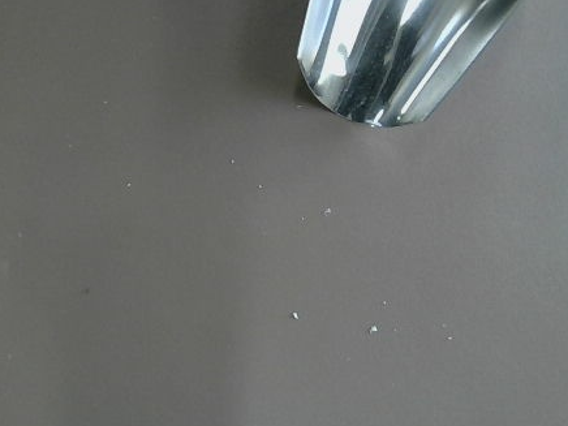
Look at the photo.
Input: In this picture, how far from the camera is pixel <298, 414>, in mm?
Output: It's about 312 millimetres away.
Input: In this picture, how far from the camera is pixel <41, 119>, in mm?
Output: It's about 302 millimetres away.
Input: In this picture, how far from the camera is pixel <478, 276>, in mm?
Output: It's about 307 millimetres away.
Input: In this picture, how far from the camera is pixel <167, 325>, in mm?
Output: It's about 309 millimetres away.
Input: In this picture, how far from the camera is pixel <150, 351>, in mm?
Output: It's about 310 millimetres away.
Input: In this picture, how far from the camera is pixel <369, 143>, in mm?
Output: It's about 303 millimetres away.
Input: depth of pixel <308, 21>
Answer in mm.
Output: Close to 276 millimetres.
